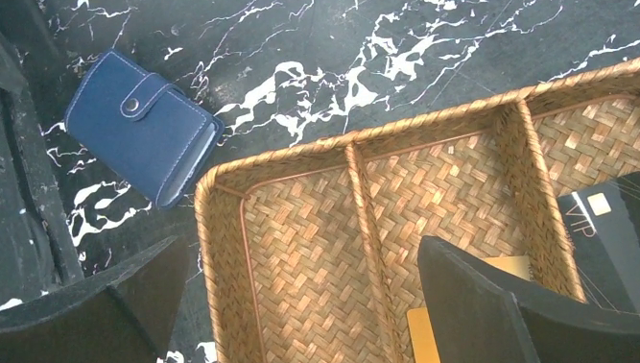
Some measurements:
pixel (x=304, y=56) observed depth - 29.3 cm
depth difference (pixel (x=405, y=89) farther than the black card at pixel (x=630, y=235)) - 5.0 cm
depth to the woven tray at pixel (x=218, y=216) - 24.1 cm
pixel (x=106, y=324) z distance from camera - 8.7 cm
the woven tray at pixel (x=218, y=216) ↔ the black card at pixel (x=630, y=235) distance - 22.6 cm
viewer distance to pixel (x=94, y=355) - 8.1 cm
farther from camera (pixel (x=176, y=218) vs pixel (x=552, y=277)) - pixel (x=176, y=218)
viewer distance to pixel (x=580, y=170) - 24.0 cm
